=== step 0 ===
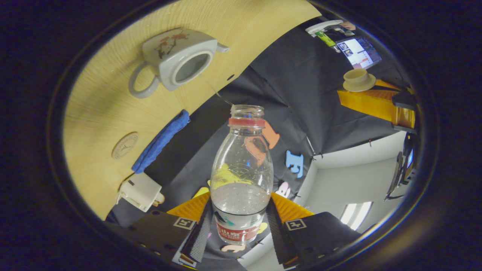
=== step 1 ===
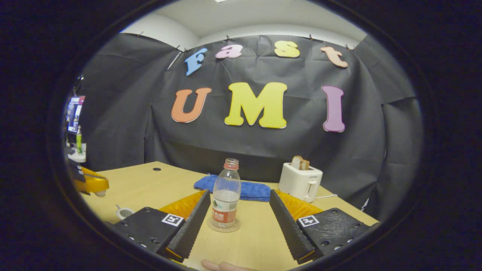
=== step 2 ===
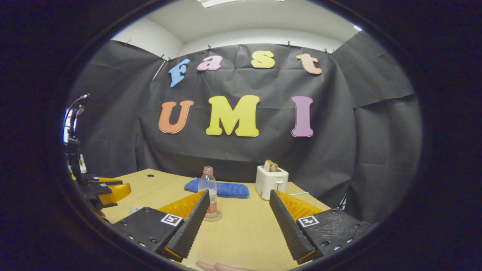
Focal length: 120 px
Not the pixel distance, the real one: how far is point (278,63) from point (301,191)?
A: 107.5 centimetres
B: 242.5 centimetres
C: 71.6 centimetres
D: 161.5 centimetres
A
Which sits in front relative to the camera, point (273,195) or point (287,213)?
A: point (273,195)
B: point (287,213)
B
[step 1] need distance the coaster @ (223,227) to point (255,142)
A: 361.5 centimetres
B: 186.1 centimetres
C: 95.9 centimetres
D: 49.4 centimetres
D
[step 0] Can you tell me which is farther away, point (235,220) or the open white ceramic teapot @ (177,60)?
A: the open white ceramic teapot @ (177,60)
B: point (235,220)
B
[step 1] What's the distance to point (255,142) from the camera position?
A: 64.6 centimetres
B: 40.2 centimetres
A
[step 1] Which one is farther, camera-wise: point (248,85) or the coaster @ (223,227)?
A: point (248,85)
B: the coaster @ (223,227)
A
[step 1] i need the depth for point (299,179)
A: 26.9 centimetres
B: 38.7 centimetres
B
